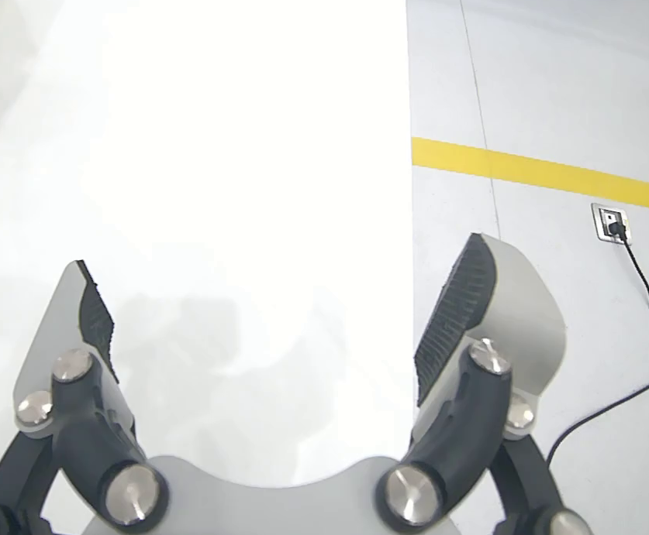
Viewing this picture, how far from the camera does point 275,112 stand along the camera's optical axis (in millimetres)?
275

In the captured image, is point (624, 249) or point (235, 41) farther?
point (624, 249)

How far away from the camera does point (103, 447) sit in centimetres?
6.6

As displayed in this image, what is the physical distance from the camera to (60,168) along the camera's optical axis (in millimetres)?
231

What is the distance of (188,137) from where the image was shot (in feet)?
0.837

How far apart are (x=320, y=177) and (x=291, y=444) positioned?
0.168 meters

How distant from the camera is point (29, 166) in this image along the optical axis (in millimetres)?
227

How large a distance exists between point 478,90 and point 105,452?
1.365 meters

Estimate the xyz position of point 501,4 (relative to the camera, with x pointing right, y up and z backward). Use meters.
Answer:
(0.683, 0.993, -1.328)

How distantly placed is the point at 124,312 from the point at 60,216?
79 mm

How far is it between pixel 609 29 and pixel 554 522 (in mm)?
2006

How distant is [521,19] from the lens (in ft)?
4.343

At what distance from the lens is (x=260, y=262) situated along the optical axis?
240mm

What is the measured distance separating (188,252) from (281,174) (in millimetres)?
83

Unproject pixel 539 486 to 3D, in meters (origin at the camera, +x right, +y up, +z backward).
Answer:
(0.044, -0.045, -0.083)

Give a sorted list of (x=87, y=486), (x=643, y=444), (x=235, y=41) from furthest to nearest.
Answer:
(x=643, y=444) → (x=235, y=41) → (x=87, y=486)

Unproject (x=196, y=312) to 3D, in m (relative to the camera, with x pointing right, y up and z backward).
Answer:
(-0.078, -0.029, -0.225)

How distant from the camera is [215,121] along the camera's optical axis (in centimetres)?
26.3

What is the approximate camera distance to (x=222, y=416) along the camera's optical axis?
21.2 centimetres

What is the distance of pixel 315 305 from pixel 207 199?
0.331 ft

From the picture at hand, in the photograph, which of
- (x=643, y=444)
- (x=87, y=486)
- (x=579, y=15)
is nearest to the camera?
(x=87, y=486)

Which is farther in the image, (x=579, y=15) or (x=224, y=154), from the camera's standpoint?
(x=579, y=15)

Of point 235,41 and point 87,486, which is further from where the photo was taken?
point 235,41
